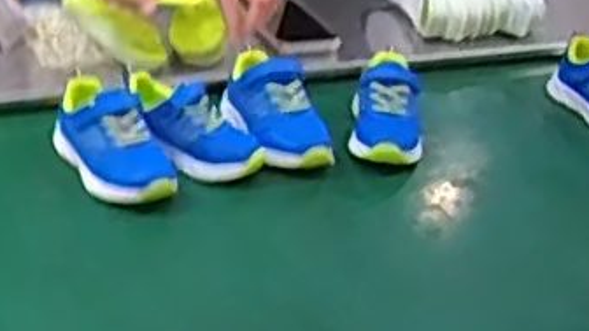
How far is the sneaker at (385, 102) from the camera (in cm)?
106.6
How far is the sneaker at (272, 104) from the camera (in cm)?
104.2
